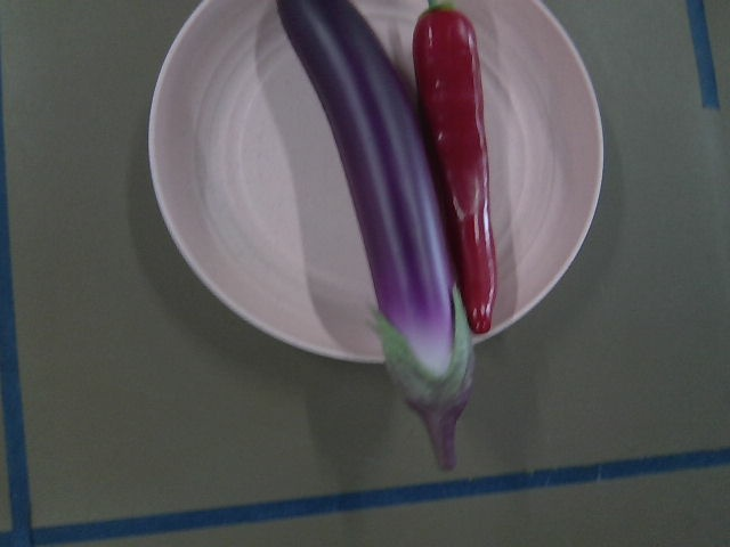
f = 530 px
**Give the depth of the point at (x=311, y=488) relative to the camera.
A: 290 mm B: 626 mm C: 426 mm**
A

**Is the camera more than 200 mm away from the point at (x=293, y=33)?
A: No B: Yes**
B

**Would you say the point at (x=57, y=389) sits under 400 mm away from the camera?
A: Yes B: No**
A

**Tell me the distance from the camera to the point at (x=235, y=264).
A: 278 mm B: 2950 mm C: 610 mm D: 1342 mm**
A

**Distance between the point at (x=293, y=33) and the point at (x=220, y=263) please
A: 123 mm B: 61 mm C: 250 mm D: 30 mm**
A

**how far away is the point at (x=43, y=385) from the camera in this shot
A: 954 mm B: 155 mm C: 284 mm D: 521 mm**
C

